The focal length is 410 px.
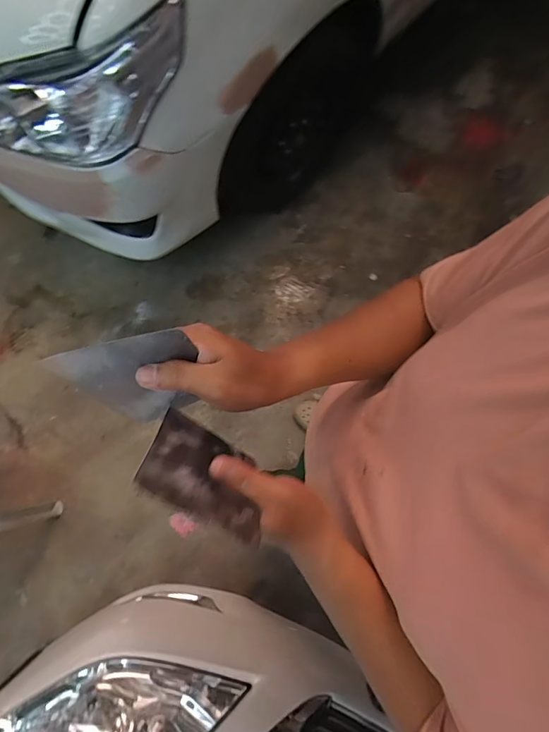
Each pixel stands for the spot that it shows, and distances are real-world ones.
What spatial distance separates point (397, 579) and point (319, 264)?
1.52 m

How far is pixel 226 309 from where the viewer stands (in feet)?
5.44

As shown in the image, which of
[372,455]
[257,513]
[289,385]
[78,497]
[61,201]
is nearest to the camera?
[257,513]

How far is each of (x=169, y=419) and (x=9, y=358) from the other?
1.59 meters

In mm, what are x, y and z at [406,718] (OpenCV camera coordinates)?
(113, 302, 353)

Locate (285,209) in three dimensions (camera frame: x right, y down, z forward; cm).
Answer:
(4.6, -66.4, 174.1)

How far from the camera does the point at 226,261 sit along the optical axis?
168.2 centimetres

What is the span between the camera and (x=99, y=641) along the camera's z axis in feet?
2.89

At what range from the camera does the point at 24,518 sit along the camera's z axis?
1.31 m

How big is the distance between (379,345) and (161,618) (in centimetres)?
92.3

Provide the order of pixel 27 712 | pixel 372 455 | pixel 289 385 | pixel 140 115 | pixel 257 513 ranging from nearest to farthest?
pixel 257 513
pixel 289 385
pixel 372 455
pixel 27 712
pixel 140 115

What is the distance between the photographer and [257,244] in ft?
5.60

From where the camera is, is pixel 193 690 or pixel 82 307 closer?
pixel 193 690

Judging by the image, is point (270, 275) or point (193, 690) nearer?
point (193, 690)

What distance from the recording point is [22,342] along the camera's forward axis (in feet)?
5.34

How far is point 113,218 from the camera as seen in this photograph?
117.5 cm

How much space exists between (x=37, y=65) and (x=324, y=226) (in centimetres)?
115.3

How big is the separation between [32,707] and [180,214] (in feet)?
4.11

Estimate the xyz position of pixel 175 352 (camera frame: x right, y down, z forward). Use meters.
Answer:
(-0.076, -0.010, 0.316)

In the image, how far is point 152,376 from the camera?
0.31 meters

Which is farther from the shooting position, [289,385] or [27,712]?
[27,712]

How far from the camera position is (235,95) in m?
1.25

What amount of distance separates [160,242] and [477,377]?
49.65 inches
